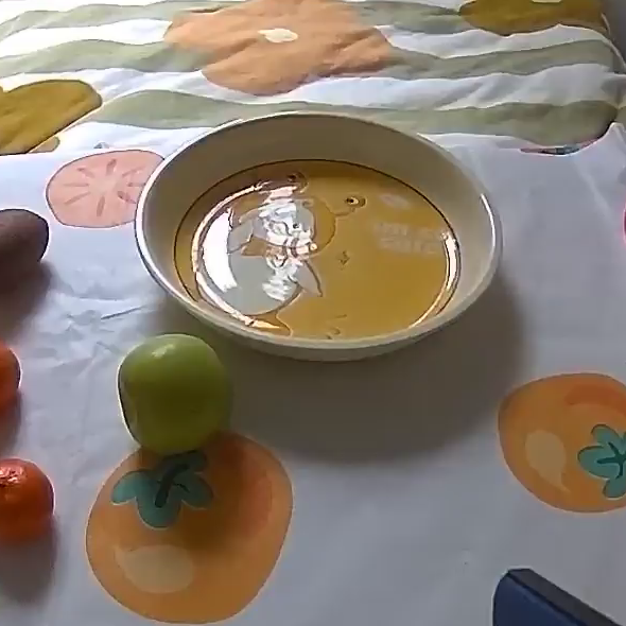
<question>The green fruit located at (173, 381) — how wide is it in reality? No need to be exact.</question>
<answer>5 cm or so.</answer>
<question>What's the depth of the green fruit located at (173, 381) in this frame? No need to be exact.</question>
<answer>35 cm, roughly.</answer>
